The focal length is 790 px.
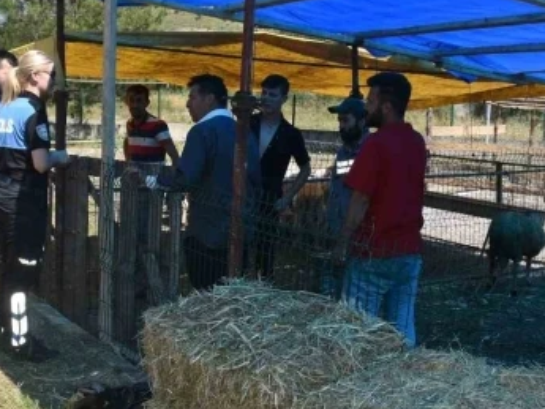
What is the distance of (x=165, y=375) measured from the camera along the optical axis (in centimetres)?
359

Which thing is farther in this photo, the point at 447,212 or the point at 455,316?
the point at 447,212

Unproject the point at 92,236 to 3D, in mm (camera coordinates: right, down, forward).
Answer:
(-1489, 260, 6516)

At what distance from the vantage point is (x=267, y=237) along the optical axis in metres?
4.73

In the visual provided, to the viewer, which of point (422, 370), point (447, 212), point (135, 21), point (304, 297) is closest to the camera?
point (422, 370)

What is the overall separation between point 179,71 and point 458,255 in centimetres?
443

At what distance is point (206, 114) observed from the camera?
5.29 m

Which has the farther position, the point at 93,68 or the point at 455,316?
the point at 93,68

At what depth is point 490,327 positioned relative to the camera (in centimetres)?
745

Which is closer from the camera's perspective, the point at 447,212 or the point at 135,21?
the point at 447,212

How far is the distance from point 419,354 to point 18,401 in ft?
8.76

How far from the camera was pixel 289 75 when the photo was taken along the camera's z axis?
11.4 meters

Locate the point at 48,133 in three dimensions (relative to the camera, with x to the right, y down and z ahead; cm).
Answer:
(-151, -48, 529)

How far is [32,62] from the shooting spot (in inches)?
204

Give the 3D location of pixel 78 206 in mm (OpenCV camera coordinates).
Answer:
(-1550, 12, 6278)

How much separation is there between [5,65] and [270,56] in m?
4.70

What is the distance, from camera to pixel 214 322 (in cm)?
348

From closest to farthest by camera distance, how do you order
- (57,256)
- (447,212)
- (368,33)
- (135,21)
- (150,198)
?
(150,198) → (57,256) → (368,33) → (447,212) → (135,21)

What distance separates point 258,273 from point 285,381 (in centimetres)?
165

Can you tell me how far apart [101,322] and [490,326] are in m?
3.69

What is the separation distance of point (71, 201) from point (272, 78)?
6.25 feet

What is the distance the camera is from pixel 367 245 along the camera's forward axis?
4.26 metres

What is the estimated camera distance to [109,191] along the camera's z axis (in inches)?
222
